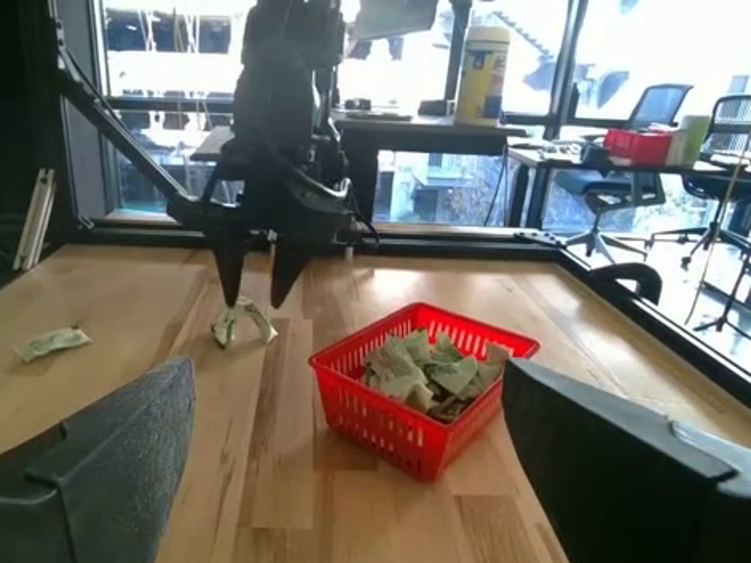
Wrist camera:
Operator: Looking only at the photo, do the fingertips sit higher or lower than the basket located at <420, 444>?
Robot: The fingertips are higher in the photo.
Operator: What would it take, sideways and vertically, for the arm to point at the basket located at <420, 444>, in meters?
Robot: Shift 0.058 meters right and 0.144 meters down.
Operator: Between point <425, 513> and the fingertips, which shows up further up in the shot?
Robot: The fingertips are further up in the shot.
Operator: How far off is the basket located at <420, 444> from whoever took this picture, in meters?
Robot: About 0.316 meters from the camera.
